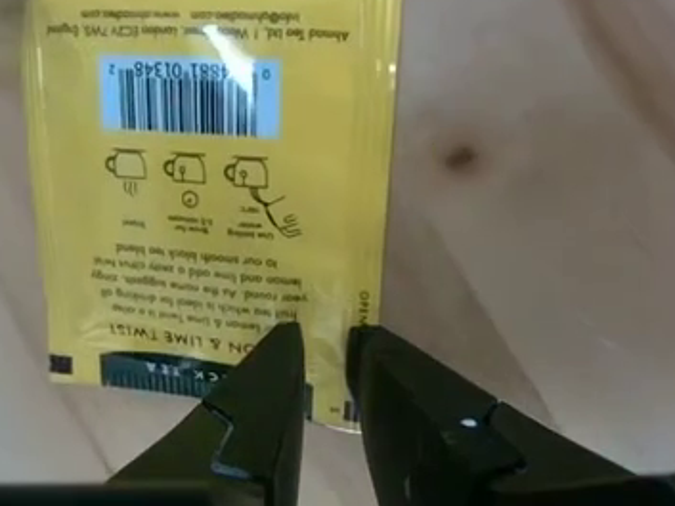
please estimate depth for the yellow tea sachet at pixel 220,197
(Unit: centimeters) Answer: Somewhere near 9.4 cm.
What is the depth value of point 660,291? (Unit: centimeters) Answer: Maybe 8.0 cm.
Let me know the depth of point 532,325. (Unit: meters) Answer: The camera is 0.086 m from point 532,325.
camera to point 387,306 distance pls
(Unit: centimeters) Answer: Depth: 9.4 cm.
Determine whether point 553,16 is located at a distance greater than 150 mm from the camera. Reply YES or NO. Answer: NO
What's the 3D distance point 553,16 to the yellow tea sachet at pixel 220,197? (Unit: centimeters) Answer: approx 5.1 cm
